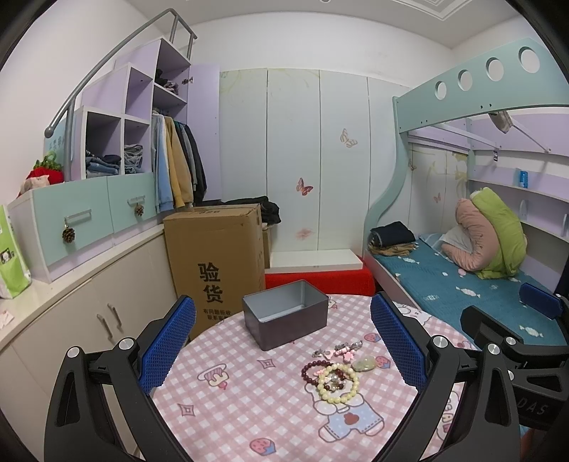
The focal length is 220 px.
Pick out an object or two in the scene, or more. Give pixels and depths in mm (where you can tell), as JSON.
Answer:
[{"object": "pink checked cloth", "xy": [228, 409], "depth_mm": 232}, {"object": "cream bead bracelet", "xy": [337, 383]}, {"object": "open grey metal tin", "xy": [285, 320], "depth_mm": 356}, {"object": "white board", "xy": [317, 270], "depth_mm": 1447}, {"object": "dark red bead bracelet", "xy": [313, 370]}, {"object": "pale green stone", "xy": [363, 363], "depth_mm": 297}]

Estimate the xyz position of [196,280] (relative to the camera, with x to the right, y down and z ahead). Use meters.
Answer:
(-0.424, 0.218, 1.030)

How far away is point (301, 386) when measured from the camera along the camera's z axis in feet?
0.905

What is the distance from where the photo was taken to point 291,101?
142.8 centimetres

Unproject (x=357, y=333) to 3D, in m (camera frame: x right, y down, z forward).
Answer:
(0.148, 0.189, 0.381)

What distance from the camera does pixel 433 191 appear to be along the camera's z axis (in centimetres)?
158.6

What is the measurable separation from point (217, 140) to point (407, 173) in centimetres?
152.8

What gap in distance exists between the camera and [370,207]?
164.4 cm

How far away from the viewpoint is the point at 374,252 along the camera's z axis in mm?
1522

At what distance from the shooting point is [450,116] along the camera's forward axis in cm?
79.5

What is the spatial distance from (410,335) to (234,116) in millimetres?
1730

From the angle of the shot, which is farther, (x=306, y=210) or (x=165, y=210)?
(x=306, y=210)

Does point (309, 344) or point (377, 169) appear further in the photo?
point (377, 169)

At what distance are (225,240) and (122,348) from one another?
922 millimetres

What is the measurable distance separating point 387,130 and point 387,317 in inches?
72.12

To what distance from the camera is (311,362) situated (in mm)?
321

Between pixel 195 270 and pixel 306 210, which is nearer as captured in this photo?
pixel 195 270

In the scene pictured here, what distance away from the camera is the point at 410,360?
0.064m
